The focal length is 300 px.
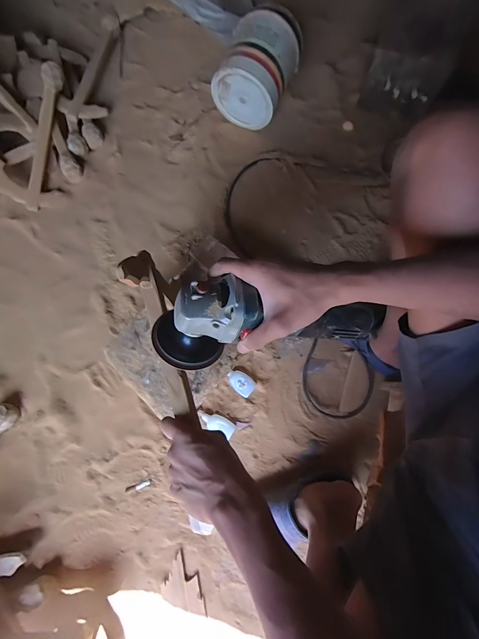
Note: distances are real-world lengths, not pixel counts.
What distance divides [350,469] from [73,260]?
842 mm

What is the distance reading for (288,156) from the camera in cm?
84.6

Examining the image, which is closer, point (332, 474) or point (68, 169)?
point (332, 474)

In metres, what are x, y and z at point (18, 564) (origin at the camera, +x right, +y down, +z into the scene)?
(-0.429, 0.477, 0.581)

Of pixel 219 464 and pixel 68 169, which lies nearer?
pixel 219 464

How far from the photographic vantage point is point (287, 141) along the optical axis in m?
0.853

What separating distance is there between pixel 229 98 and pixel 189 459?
88.5cm

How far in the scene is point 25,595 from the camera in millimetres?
568

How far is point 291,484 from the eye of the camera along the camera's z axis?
0.626 metres

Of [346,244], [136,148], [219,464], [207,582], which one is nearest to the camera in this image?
[219,464]

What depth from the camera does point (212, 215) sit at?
0.819 m

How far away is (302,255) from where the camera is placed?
2.547 ft

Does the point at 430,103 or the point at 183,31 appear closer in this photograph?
the point at 430,103

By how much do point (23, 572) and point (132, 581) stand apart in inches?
8.36

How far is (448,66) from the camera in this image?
28.44 inches

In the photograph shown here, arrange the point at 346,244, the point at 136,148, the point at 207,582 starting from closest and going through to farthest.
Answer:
the point at 207,582 → the point at 346,244 → the point at 136,148

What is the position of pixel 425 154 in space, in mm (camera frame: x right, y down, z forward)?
(206, -183, 330)

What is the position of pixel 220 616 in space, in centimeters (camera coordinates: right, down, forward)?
(-3.7, 59.6, 59.9)

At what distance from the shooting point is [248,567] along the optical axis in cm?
27.3

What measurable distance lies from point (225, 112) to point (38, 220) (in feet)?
1.970

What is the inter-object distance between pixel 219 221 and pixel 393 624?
0.793m

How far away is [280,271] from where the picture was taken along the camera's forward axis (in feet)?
1.038

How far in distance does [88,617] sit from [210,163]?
108.0cm
